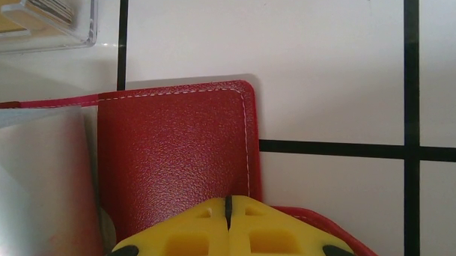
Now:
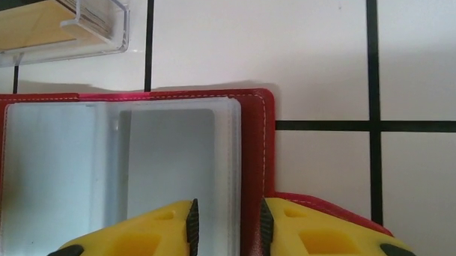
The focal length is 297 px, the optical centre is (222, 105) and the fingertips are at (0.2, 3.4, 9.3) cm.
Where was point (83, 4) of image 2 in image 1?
out of view
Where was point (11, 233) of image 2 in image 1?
out of view
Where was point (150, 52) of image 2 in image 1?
[124, 46]
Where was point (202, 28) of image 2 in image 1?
[190, 18]
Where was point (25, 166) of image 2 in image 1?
out of view
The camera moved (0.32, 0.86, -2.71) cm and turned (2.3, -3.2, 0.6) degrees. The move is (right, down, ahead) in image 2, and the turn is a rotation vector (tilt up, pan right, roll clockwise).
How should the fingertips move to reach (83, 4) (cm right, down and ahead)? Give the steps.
In image 1: out of view, so can't triangulate
Estimated depth ≈ 13.3 cm
Right of the camera = (x − centre x) × depth / focal length = (83 − 222) × 13.3 / 297 = -6.2 cm
Down from the camera = (y − centre y) × depth / focal length = (4 − 105) × 13.3 / 297 = -4.5 cm
Offset = (right, down, depth) − fingertips = (-6.2, -4.5, 13.3) − (0.2, 3.4, 9.3) = (-6.4, -7.9, 4.0) cm
Between the fingers? no
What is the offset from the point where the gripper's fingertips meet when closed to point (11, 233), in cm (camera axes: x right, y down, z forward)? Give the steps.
In image 1: out of view, so can't triangulate
Estimated depth ≈ 15.5 cm
Right of the camera ≈ -11.2 cm
Down from the camera ≈ 6.7 cm
Offset = (right, down, depth) − fingertips = (-11.2, 6.7, 15.5) − (0.2, 3.4, 9.3) = (-11.4, 3.3, 6.2) cm
Between the fingers? no
